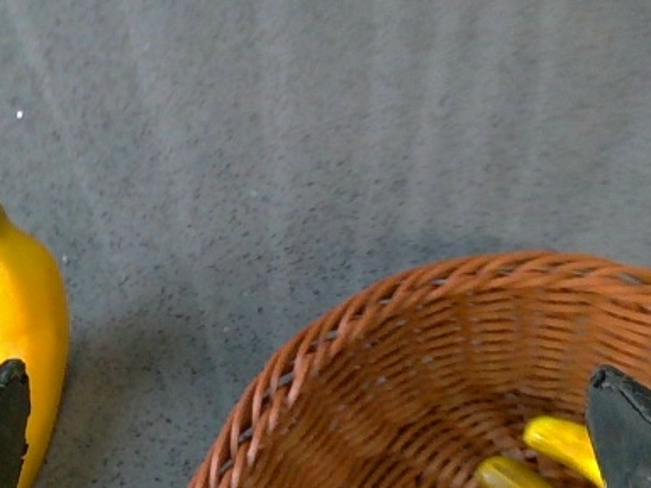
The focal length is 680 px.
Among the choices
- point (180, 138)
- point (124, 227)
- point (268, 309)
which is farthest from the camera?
point (180, 138)

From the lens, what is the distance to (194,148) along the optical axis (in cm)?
38.2

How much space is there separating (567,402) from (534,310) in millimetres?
49

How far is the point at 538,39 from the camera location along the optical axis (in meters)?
0.433

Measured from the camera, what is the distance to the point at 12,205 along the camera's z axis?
1.177 ft

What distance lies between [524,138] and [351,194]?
0.342 feet

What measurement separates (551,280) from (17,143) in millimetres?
302

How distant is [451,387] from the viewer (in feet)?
0.944

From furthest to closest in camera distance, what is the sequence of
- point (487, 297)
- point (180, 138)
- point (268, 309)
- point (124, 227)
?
point (180, 138)
point (124, 227)
point (268, 309)
point (487, 297)

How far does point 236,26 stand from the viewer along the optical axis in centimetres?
44.0

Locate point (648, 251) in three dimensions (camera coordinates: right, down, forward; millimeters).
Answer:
(156, 4, 346)

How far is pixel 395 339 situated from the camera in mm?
263

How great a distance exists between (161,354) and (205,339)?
22 millimetres

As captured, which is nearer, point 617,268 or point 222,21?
point 617,268

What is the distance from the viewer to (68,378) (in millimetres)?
305

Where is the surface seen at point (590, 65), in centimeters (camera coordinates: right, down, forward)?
(15.8, -10.8, 42.1)

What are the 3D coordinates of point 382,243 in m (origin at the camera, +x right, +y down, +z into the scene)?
(0.028, -0.001, 0.347)

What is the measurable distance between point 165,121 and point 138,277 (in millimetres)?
107

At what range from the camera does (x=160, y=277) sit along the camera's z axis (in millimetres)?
335

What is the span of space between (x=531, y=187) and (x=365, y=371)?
0.162m

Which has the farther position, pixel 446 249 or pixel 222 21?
pixel 222 21

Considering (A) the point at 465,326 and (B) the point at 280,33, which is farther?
(B) the point at 280,33

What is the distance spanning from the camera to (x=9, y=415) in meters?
0.087
